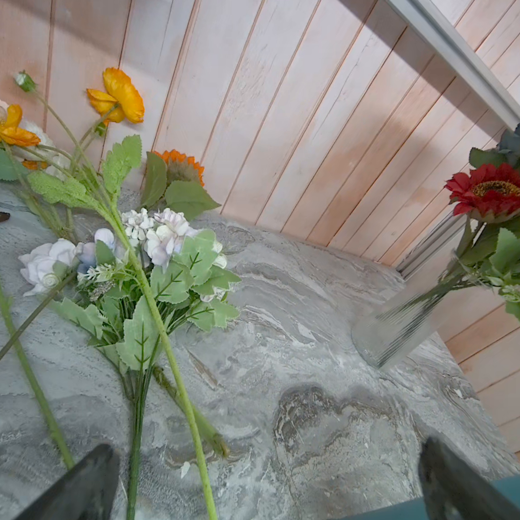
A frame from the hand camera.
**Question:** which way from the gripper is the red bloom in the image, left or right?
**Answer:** right

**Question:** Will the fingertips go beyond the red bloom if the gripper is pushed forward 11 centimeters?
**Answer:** no

